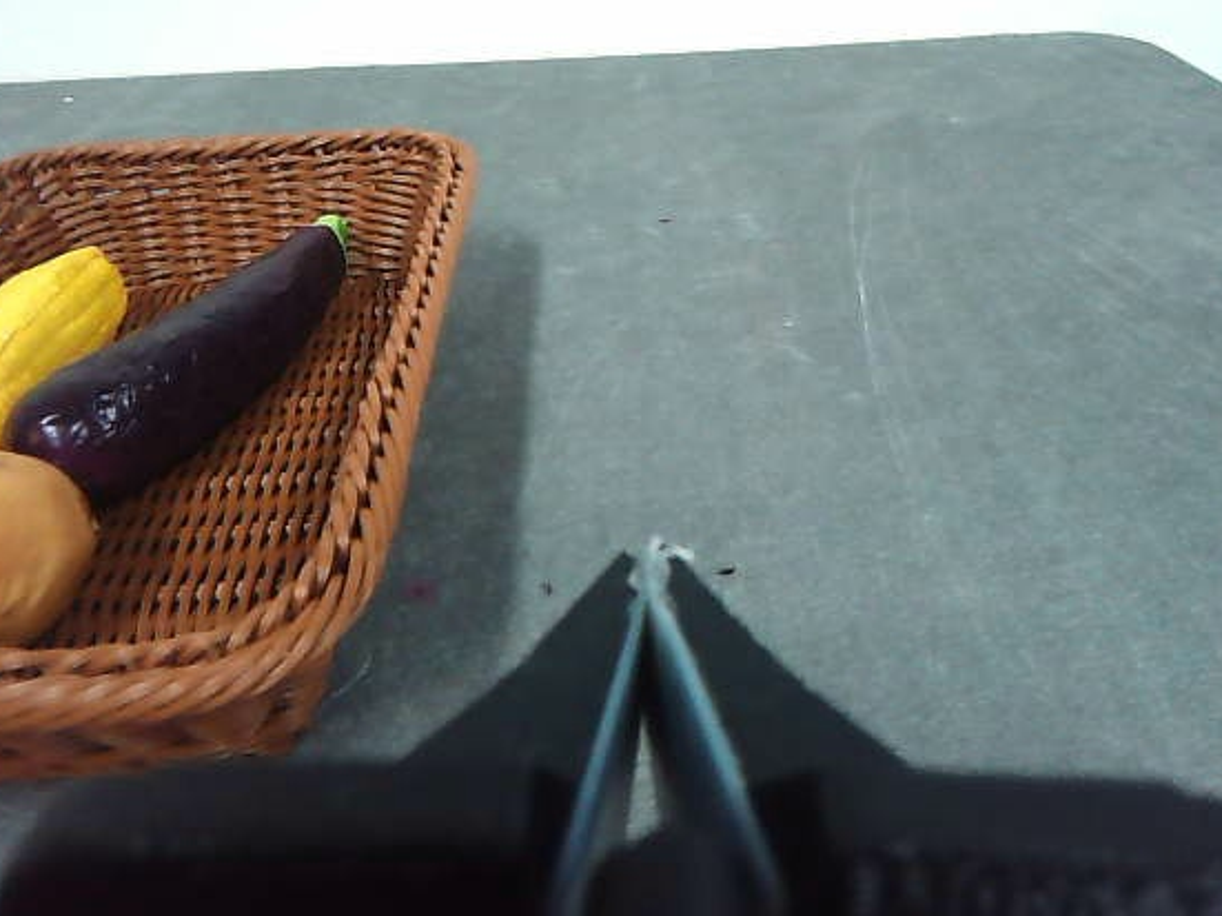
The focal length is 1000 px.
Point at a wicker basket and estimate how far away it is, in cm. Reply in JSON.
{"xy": [229, 582], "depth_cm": 27.7}
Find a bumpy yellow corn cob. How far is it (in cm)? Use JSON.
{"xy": [56, 311], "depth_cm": 32.8}
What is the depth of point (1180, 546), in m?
0.301
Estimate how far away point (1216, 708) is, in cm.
25.3
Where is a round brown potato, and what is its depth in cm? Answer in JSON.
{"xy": [16, 528], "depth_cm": 23.2}
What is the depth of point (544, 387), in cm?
37.5
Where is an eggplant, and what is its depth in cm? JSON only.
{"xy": [125, 411], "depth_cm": 28.1}
